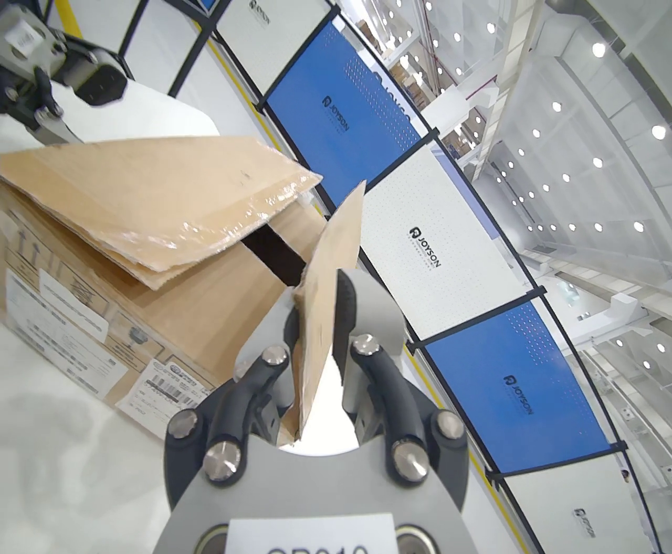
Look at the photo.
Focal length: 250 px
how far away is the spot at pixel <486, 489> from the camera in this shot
1.956 meters
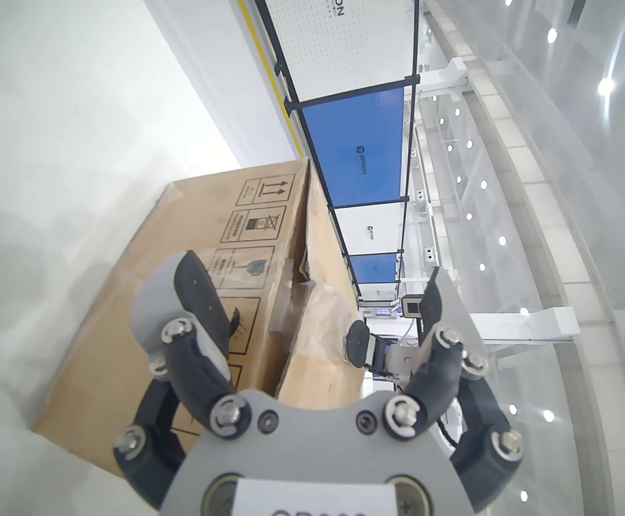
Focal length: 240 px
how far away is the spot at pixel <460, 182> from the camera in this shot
6.912 meters
